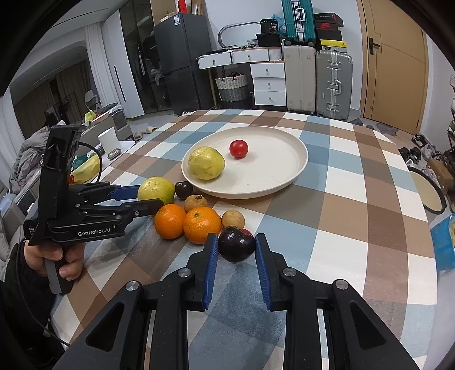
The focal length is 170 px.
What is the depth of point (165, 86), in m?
2.61
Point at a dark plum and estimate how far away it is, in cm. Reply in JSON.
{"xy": [236, 247], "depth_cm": 11.2}
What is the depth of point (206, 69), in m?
2.18
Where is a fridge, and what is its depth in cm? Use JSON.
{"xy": [182, 62], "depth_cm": 199.8}
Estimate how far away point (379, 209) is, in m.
0.18
